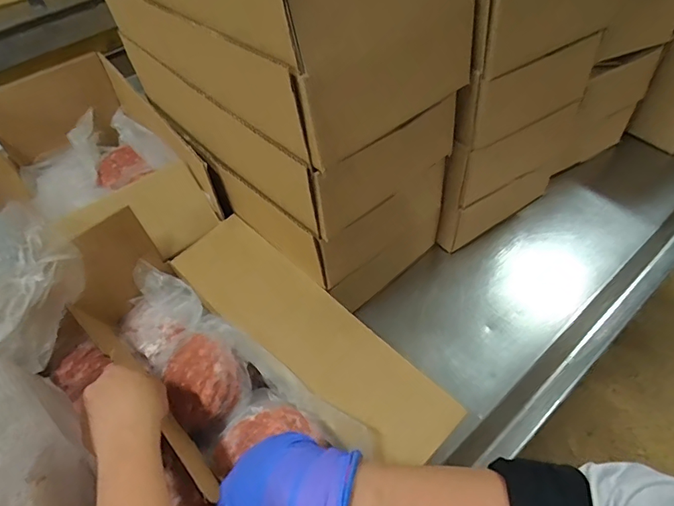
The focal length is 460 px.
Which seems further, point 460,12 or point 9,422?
point 460,12

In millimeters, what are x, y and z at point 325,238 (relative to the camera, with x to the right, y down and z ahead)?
(-12, -15, 490)

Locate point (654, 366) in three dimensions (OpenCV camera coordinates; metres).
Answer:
(0.967, 0.344, 1.394)

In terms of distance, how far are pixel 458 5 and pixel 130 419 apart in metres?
0.466

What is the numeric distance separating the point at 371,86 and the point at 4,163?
658 millimetres

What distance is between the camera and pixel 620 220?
74.9 cm

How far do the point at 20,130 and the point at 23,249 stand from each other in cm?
41.9

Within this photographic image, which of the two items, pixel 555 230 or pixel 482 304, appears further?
pixel 555 230

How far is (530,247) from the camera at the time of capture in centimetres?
72.7

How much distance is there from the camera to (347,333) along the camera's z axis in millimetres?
527

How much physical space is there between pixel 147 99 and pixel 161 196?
162 mm

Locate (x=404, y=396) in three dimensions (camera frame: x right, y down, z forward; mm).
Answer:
(70, 149, 475)

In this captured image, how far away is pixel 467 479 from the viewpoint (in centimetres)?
33.1

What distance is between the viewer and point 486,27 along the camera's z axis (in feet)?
1.485

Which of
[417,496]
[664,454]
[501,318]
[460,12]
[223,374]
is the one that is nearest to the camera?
[417,496]

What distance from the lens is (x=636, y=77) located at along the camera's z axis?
71.9cm

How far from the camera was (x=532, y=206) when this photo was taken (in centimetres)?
76.4

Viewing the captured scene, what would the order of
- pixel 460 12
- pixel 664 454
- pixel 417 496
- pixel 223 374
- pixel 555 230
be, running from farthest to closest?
pixel 664 454 > pixel 555 230 > pixel 223 374 > pixel 460 12 > pixel 417 496

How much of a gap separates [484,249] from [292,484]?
502mm

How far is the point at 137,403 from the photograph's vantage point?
1.293 ft

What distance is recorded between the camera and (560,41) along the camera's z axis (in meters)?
0.848

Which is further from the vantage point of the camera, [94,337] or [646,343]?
[646,343]

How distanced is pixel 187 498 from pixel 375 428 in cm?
19.2
